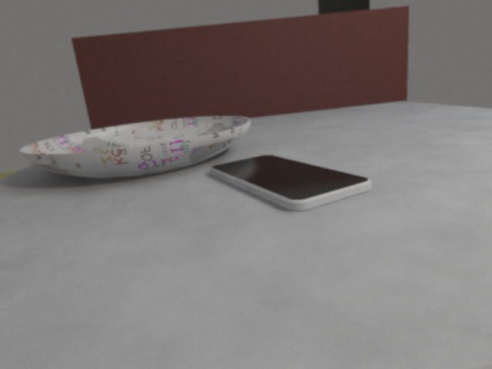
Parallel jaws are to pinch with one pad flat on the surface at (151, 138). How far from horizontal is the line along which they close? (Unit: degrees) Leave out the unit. 61
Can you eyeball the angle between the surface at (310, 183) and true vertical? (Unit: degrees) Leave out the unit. 90
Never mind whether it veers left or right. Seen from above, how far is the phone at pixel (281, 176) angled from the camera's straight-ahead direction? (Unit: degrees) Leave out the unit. 27
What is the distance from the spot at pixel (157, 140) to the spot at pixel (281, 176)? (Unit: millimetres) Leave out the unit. 336
